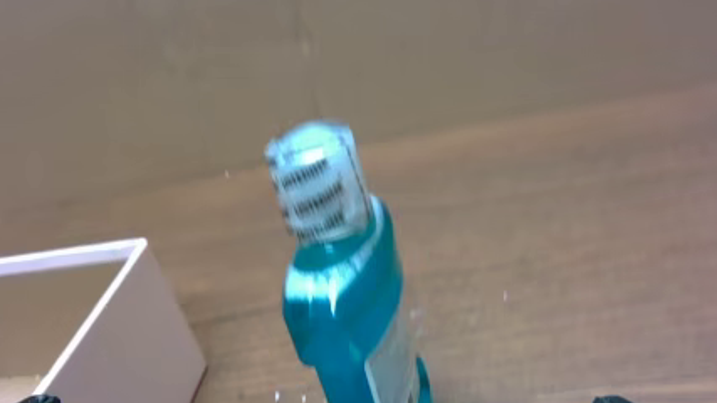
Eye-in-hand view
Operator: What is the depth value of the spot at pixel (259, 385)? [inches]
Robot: 12.9 in
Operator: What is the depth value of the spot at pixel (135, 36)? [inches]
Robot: 22.1 in
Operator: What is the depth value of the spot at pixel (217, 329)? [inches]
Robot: 15.1 in
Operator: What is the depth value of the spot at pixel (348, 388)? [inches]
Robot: 7.7 in
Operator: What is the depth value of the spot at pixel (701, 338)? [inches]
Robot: 11.7 in
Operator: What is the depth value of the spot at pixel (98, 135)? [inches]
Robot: 24.4 in
